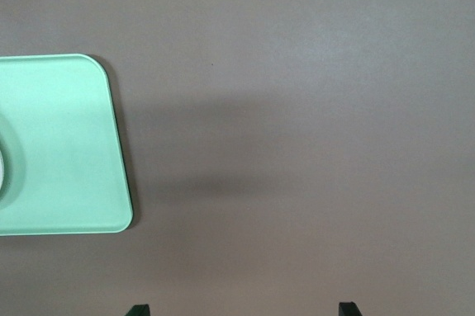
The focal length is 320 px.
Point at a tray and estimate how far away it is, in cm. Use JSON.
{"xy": [64, 177], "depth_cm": 48.9}
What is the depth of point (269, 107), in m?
0.447
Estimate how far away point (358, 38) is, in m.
0.413
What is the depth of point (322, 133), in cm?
45.6
